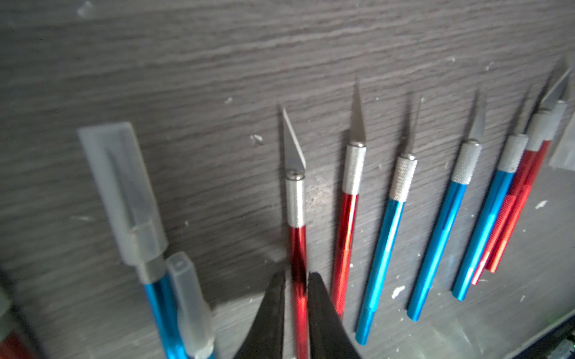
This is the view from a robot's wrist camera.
How much further away from here is the spot at 439,286 than the spot at 445,174? Give it in centimetres. Don't use digits.
four centimetres
How much further away from here is the spot at 500,91 than the spot at 81,97? Give it in centimetres. Don't use digits.
five centimetres
Tell me how far it is between the bare red knife at 295,199 and the spot at 132,229. Give it in centimetres. Don't use digits.
five centimetres
